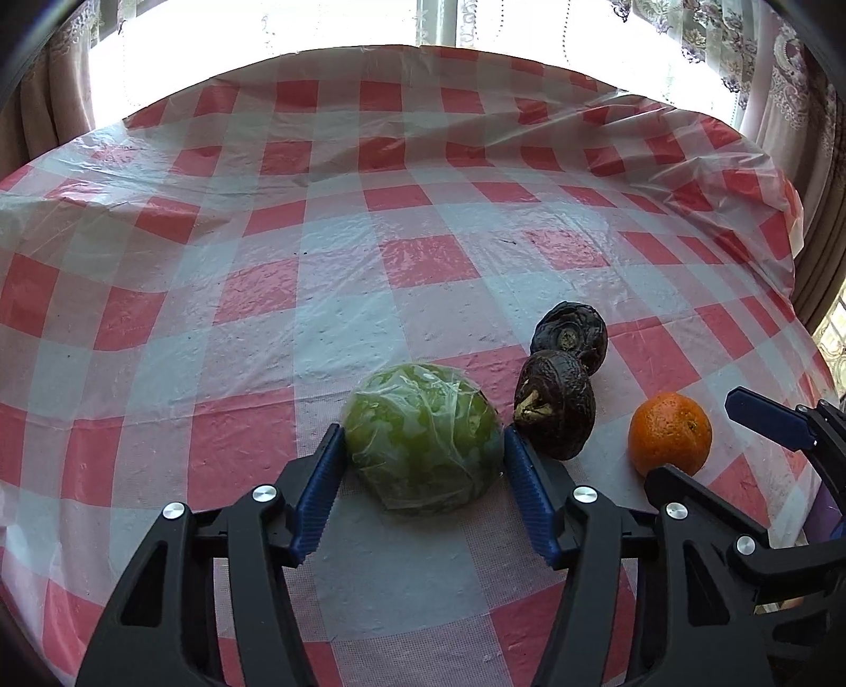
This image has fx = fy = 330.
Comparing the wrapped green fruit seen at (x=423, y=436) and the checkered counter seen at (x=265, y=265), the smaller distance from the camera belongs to the wrapped green fruit.
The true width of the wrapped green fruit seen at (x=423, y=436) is 5.2 cm.
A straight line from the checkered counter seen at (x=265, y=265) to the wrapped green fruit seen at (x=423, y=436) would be 18.1 cm long.
